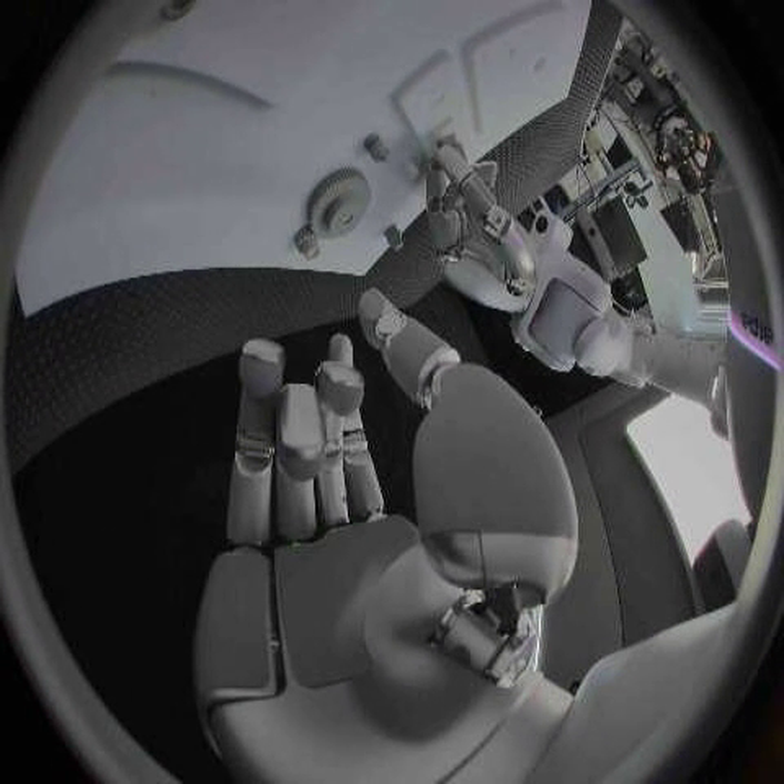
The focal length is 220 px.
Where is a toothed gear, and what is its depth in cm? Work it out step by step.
Position in the image: (338, 203)
Edge pixels: (339, 170), (339, 234)
Size in the image = 234 - 170 = 64 px
Physical size ~ 4.4 cm
Depth = focal length * physical size / size in the image = 220 * 4.4 / 64 = 15.1 cm
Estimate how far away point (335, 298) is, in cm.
34.6
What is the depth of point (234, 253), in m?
0.137
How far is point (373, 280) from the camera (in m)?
0.380
